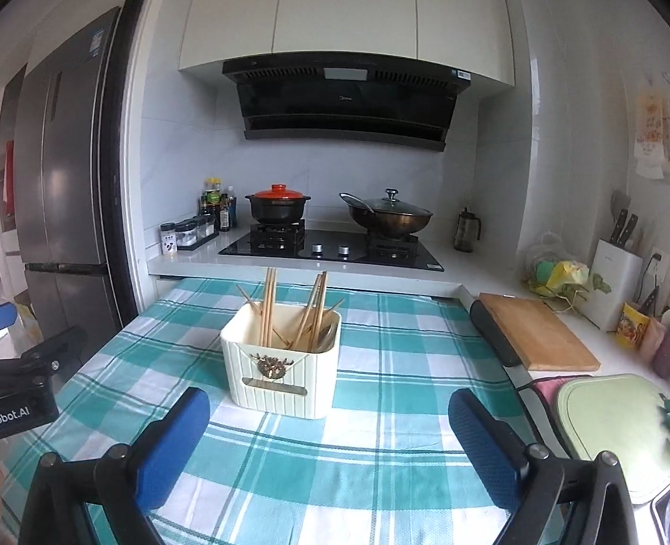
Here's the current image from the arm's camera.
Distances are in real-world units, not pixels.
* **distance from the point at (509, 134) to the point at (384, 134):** 527 millimetres
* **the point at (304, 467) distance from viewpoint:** 312 millimetres
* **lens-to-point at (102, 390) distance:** 370 millimetres
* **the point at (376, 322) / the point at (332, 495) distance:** 451 millimetres
